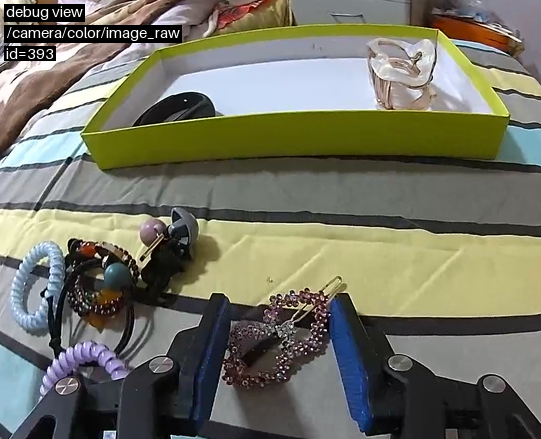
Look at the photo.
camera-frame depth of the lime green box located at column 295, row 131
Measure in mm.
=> 169 mm.
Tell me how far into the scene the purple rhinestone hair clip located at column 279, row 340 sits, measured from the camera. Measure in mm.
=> 118 mm.
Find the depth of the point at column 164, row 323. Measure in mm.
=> 132 mm.
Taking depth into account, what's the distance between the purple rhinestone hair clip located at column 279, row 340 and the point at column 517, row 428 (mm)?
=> 91 mm.
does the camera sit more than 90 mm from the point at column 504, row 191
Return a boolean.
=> True
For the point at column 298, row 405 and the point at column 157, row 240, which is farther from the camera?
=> The point at column 157, row 240.
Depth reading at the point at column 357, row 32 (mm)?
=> 246 mm.
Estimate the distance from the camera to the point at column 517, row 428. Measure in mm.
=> 46 mm.
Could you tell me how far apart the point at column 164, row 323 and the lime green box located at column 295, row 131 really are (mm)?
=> 118 mm.
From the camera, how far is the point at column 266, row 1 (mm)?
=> 849 mm.
